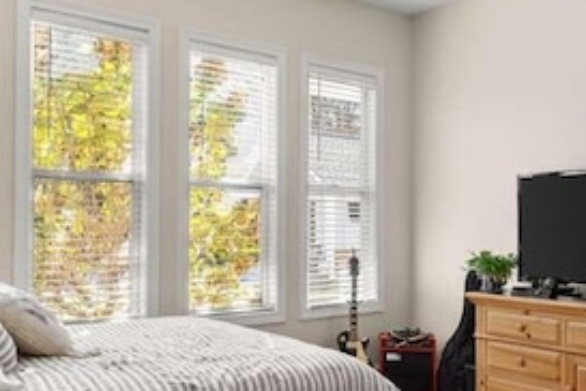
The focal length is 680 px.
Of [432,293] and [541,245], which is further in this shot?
[432,293]

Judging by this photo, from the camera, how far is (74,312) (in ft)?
12.9

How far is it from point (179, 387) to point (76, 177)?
2.29m

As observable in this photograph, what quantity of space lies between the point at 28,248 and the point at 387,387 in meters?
2.27

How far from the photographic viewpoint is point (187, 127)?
4.42 metres

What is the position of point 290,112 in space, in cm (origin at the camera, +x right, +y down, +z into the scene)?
(-1, -57, 492)

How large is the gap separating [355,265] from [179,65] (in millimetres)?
1832

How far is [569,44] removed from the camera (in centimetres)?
454

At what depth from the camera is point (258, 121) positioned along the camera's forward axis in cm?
482

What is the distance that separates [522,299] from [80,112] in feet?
9.36

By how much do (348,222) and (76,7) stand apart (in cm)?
241

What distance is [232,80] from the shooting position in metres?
4.72

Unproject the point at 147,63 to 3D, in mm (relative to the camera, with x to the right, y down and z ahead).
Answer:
(-872, -781, 4282)

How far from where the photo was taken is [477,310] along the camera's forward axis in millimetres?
4391

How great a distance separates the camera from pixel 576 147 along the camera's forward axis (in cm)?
443

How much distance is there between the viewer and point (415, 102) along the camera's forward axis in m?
5.65

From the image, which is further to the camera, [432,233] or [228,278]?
[432,233]

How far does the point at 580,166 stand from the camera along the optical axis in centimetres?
440

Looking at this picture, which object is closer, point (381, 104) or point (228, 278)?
point (228, 278)

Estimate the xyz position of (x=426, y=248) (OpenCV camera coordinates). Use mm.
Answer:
(1080, 434, 5456)

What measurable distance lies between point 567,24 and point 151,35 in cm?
269
